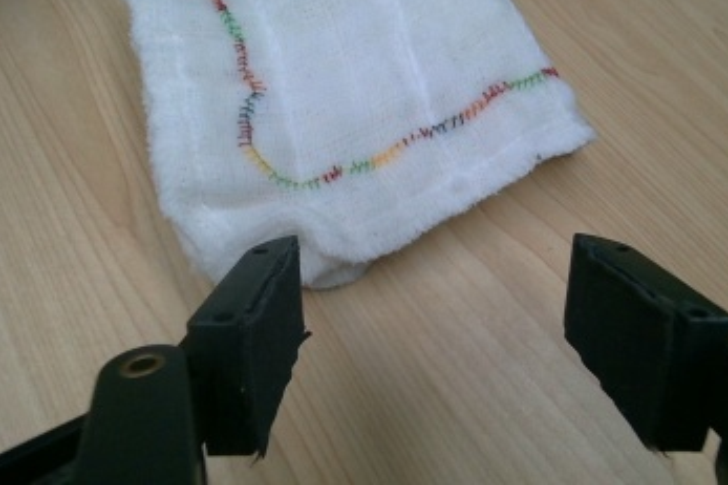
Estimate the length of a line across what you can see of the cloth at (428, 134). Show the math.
Physical span: about 14.4 cm
Opposite edges: (150, 134), (592, 134)
Apparent span = 592 - 150 = 442 px
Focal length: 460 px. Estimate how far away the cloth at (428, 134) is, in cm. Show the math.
Depth = focal length * physical span / apparent span = 460 * 14.4 / 442 = 15.0 cm
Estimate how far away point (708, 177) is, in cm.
19.6
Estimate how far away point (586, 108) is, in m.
0.202
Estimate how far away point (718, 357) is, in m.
0.067
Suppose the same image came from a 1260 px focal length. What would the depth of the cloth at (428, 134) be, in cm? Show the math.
Depth = focal length * physical span / apparent span = 1260 * 14.4 / 442 = 41.0 cm
